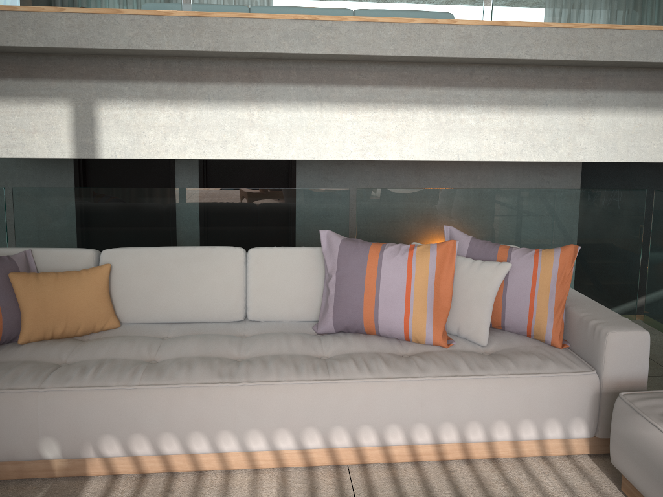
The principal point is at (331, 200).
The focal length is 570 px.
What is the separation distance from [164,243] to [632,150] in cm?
305

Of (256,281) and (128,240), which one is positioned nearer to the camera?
(256,281)

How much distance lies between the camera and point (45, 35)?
9.38 ft

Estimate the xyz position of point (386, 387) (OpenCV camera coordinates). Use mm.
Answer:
(219, 752, 2294)

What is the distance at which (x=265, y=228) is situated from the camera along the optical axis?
3896mm

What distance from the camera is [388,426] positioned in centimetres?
231

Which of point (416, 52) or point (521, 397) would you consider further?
point (416, 52)

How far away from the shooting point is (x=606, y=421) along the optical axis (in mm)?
2408

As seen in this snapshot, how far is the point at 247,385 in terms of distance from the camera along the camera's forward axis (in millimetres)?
2250

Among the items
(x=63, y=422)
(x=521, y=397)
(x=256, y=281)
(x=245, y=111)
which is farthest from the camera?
(x=245, y=111)

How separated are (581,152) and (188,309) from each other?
248 cm

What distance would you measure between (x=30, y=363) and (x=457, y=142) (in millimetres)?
2484

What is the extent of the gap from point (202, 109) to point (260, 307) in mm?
1178

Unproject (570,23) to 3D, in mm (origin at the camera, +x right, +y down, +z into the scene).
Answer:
(1294, -957, 3094)

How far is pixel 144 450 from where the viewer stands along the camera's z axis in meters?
2.23

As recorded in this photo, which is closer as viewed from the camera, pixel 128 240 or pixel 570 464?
pixel 570 464

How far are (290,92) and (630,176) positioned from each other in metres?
6.10

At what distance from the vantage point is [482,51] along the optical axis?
3.07m

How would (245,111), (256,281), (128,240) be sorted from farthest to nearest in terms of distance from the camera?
1. (128,240)
2. (245,111)
3. (256,281)

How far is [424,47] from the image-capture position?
3043 mm

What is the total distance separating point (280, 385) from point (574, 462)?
1299mm

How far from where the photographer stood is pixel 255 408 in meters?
2.25

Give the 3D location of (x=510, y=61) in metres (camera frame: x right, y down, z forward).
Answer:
(1.01, -0.79, 3.24)
